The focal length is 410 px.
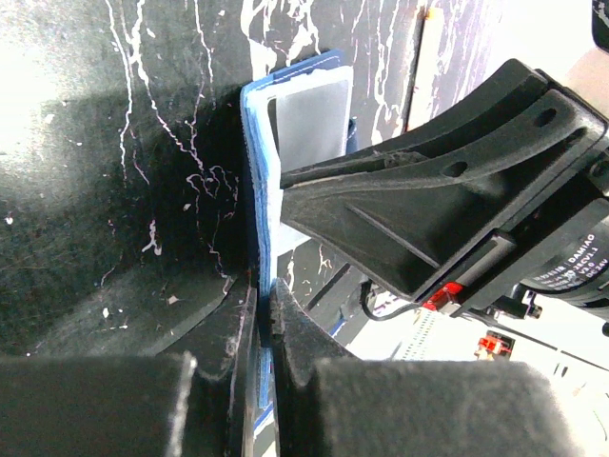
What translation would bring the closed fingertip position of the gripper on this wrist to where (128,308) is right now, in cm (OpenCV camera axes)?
(-5.2, 1.2, 0.5)

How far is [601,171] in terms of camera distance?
150 mm

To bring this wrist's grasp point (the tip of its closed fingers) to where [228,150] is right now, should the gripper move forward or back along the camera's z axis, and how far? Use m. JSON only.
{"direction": "forward", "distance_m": 0.026}

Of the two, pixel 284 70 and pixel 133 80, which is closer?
pixel 133 80

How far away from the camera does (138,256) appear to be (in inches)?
5.86

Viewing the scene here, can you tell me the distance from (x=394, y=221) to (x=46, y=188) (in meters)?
0.135

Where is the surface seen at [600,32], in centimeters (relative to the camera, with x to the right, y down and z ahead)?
(12.3, -8.1, 18.2)

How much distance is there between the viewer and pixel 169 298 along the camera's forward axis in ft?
0.566

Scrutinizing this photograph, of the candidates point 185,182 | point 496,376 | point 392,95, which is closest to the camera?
point 496,376

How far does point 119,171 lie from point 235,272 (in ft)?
0.313

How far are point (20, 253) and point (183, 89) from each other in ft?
0.244

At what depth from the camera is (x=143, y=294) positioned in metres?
0.157

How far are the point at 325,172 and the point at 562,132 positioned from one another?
8.9cm

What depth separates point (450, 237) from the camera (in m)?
0.183

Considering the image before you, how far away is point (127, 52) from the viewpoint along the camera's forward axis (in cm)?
11.7

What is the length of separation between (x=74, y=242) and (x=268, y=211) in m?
0.062

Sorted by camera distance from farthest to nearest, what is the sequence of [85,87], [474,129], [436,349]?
[436,349] > [474,129] > [85,87]

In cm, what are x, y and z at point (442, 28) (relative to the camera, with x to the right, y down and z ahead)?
(11.8, -17.3, 36.5)

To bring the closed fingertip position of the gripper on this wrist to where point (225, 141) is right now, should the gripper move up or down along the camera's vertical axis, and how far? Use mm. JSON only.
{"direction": "up", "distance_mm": 55}

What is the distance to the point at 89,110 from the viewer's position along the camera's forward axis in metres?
0.113

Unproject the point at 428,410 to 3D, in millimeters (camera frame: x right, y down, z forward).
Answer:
(9, 14, 32)

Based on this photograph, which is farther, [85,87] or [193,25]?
[193,25]

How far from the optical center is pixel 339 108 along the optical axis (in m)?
0.229

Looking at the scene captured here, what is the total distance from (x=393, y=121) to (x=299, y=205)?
19.1cm

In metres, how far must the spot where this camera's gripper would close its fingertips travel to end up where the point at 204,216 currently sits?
0.045

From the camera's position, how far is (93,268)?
0.132 meters

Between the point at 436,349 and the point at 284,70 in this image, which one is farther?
the point at 436,349
